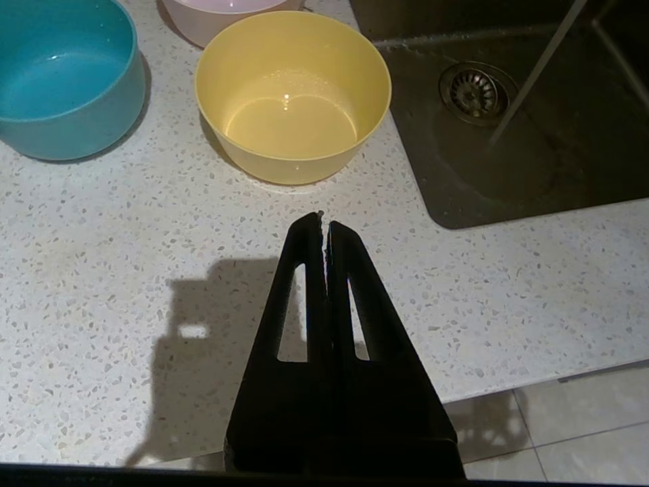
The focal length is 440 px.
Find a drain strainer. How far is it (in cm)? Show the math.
Location: (475, 86)
Opposite edges: (443, 73), (505, 109)
Span in the image = sqrt((505 - 443)^2 + (109 - 73)^2) = 72 px
Real span ≈ 5.7 cm
Distance from the camera = focal length * real span / span in the image = 440 * 5.7 / 72 = 34.8 cm
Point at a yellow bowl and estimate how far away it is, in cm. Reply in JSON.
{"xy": [292, 76], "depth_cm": 33.4}
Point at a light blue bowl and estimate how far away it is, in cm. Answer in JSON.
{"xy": [42, 63], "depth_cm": 33.0}
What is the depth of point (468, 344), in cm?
26.7
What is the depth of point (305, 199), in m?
0.301
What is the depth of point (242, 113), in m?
0.330
